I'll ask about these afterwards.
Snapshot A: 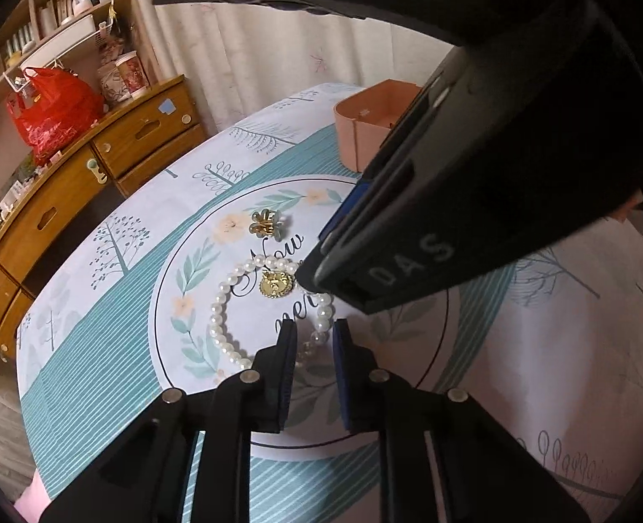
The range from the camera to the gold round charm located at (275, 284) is 16.4 cm.
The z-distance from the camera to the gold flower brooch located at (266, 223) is 19.5 cm.
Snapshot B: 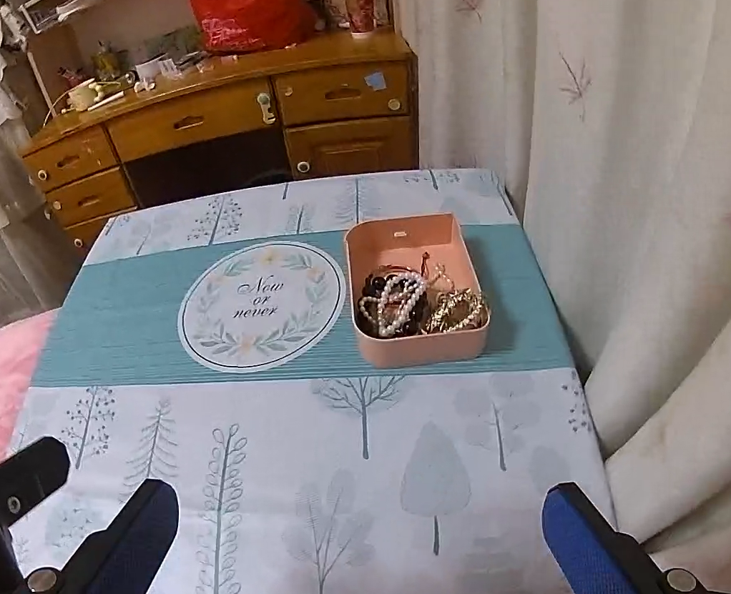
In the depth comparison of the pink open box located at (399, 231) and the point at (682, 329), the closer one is the point at (682, 329).
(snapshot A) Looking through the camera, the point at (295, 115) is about 34.8 cm away.
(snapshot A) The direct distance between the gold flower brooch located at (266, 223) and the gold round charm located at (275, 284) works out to 5.5 cm.
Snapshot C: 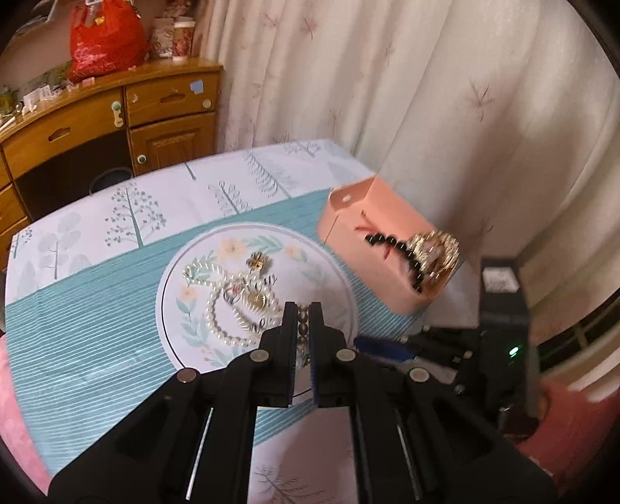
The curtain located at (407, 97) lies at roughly 39.8 cm from the camera.
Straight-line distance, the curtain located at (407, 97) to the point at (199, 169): 44.3 cm.
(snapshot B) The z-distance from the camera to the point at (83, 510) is 37.5 cm.
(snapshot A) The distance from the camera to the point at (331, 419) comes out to 11.1 cm.
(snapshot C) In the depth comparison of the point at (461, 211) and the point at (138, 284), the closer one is the point at (138, 284).
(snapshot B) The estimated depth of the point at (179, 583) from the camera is 32.5 cm.
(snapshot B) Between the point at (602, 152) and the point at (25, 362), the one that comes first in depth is the point at (602, 152).
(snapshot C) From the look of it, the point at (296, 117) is 65.3 cm from the camera.
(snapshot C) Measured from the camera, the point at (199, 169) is 37.5 cm away.
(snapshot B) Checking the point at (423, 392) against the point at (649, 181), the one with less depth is the point at (649, 181).
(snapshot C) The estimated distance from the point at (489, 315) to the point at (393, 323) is 19.1 cm.
